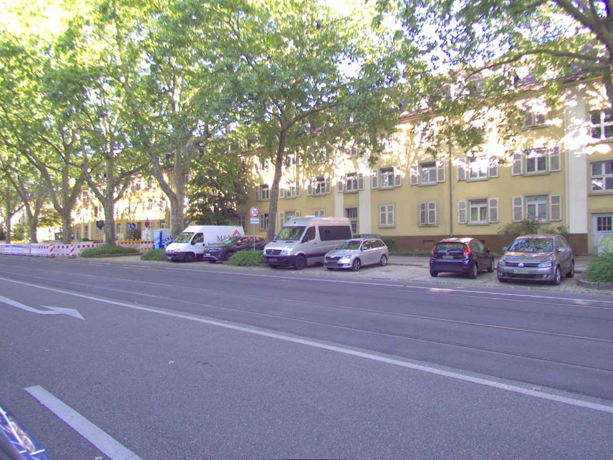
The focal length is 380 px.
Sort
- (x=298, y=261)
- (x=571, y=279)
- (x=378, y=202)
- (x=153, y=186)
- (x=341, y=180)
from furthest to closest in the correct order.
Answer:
(x=153, y=186) > (x=341, y=180) > (x=378, y=202) > (x=298, y=261) > (x=571, y=279)

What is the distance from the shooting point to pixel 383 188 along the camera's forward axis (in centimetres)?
3064

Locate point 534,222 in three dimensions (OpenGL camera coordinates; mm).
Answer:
(13617, 428, -22724)

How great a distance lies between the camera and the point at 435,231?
27697 millimetres

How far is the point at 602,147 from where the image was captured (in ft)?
70.6

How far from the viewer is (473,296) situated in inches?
360

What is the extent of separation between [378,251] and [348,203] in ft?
45.2

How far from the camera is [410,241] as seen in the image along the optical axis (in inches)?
1134

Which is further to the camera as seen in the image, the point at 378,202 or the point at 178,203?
the point at 378,202

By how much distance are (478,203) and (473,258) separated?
14058 mm

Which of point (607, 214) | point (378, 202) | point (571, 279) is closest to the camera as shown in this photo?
point (571, 279)

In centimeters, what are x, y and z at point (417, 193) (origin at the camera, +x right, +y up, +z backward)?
(837, 269, -2861)

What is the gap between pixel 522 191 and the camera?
24.2m

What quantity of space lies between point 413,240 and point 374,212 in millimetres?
3989

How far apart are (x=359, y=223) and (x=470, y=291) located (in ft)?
71.1

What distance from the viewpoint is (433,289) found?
10329 mm

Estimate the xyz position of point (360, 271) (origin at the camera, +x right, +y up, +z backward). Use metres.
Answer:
(2.54, -1.91, -17.87)

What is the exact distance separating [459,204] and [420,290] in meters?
18.2

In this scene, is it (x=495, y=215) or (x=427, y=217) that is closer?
(x=495, y=215)

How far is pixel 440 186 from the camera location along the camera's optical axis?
27502 millimetres

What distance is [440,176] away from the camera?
2744 centimetres

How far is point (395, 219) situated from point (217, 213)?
726 inches

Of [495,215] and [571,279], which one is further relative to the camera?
[495,215]
